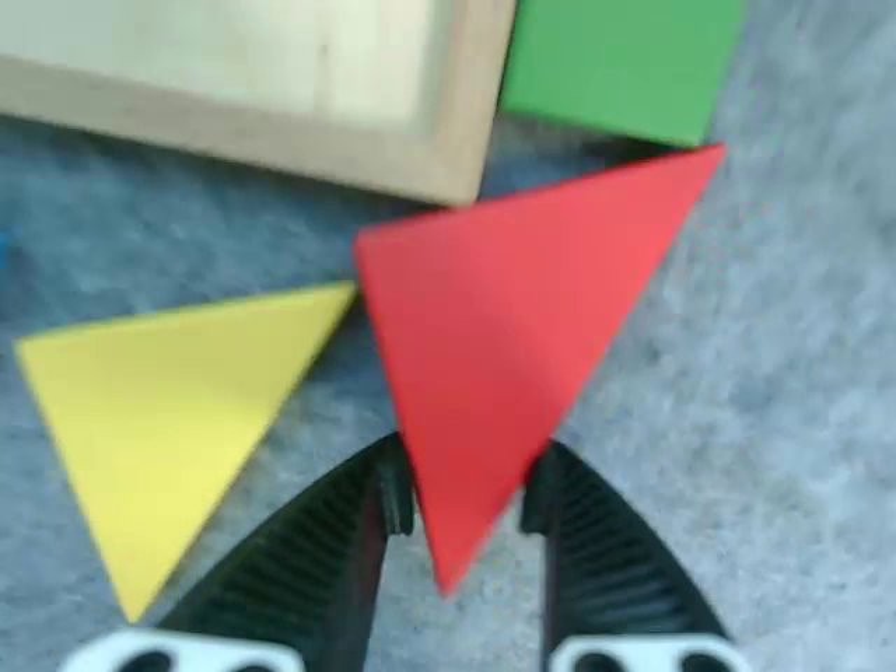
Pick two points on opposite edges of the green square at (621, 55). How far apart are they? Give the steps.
True size: about 3.4 cm
Edge pixels: (514, 34), (723, 75)
Apparent size = sqrt((723 - 514)^2 + (75 - 34)^2) = 213 px
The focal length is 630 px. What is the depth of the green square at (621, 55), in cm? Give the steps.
Depth = focal length * true size / apparent size = 630 * 3.4 / 213 = 10.1 cm
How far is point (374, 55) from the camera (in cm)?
11.1
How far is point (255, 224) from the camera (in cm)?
12.3
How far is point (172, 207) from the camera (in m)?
0.12
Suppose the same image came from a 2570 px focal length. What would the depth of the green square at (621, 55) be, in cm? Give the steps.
Depth = focal length * true size / apparent size = 2570 * 3.4 / 213 = 41.0 cm
